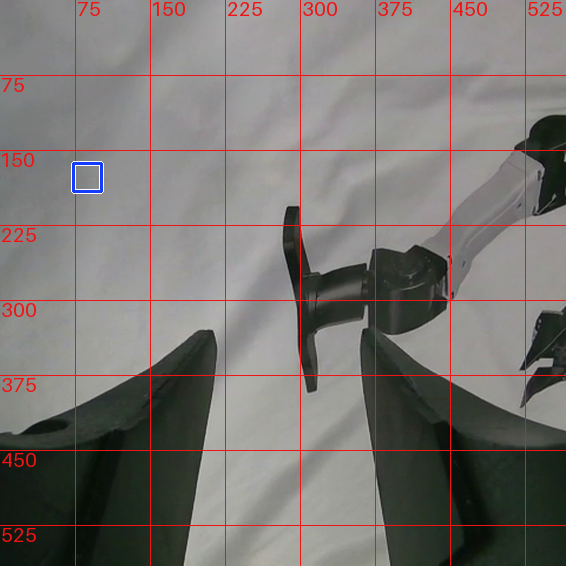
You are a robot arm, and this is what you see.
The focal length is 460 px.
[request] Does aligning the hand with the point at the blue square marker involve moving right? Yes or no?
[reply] no
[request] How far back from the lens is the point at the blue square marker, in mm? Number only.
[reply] 197
